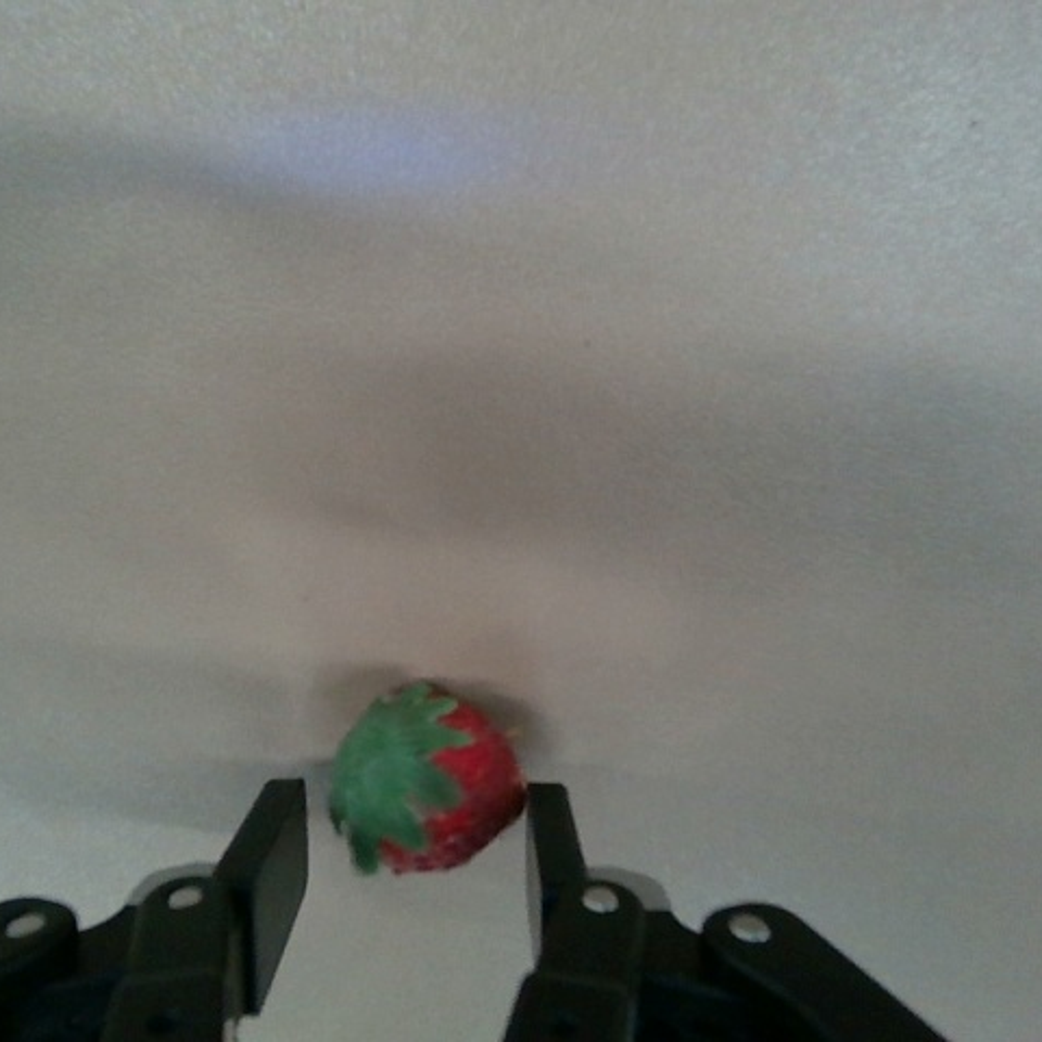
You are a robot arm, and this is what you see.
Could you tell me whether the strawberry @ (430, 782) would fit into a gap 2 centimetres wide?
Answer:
Nope.
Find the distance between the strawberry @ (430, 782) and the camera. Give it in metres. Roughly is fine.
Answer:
0.14 metres.
